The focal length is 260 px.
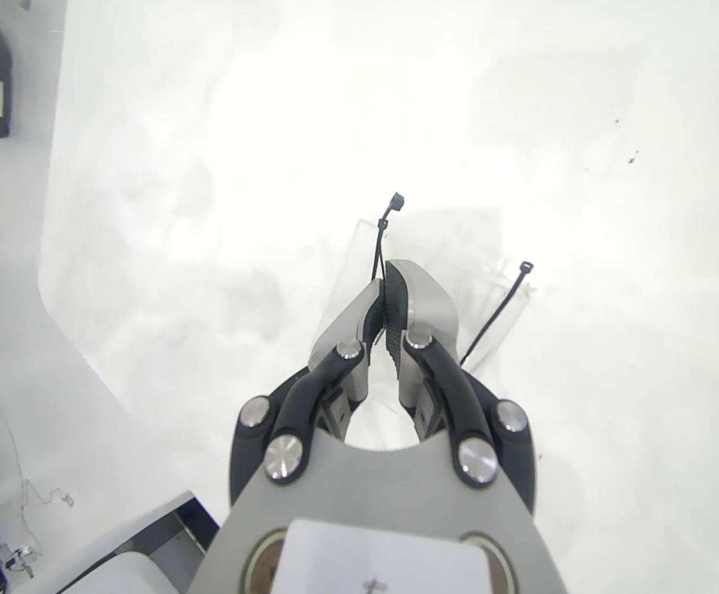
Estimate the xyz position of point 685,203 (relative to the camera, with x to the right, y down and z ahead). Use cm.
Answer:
(15.6, -4.5, 10.4)

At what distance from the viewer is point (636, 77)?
0.102 m

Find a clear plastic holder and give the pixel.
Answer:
(453, 233)

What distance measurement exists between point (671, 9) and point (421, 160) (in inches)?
5.08

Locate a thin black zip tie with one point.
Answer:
(380, 246)

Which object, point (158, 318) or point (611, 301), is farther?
point (158, 318)

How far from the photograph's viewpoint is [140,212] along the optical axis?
0.934ft

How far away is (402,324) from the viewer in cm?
9.2

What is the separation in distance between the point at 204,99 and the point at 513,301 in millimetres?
297

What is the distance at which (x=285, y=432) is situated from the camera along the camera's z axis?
6.8 centimetres

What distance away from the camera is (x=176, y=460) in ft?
1.103

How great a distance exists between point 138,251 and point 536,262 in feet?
1.239

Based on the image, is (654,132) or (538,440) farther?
(538,440)

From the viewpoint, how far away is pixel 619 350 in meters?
0.128

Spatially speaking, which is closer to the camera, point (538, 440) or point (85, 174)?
point (538, 440)

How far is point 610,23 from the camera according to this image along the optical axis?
0.102 meters

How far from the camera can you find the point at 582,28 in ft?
0.350

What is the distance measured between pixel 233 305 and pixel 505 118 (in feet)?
0.845

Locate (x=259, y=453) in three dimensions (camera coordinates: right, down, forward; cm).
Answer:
(-2.4, 3.8, 7.0)
